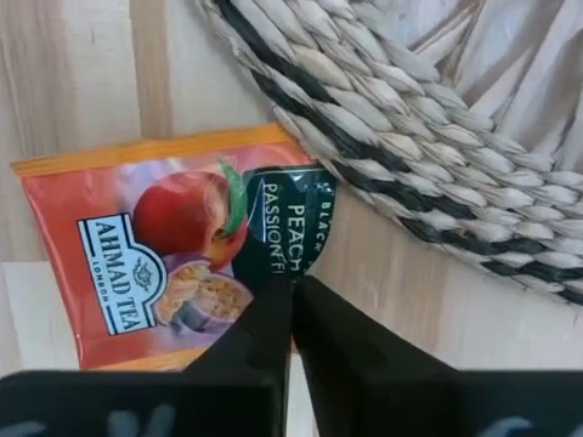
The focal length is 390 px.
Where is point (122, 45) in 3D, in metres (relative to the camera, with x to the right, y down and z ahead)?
(-0.035, -0.036, 0.078)

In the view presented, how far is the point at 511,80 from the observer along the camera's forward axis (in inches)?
3.36

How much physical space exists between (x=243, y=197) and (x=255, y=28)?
35 mm

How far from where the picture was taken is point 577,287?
0.10 metres

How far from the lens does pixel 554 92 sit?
0.09 m

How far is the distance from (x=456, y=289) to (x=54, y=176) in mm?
95

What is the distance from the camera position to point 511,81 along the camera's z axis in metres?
0.09

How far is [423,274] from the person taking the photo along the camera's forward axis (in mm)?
97

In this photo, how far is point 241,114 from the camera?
83 mm

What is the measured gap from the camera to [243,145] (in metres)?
0.08

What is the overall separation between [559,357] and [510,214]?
43 mm

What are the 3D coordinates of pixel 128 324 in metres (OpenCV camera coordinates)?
(-0.038, 0.025, 0.089)

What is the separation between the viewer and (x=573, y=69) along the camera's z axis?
0.09m

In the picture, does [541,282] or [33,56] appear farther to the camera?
[541,282]

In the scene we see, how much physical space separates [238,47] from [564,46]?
0.07 m

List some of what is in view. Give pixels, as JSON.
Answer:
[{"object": "dark green band", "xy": [378, 189]}]
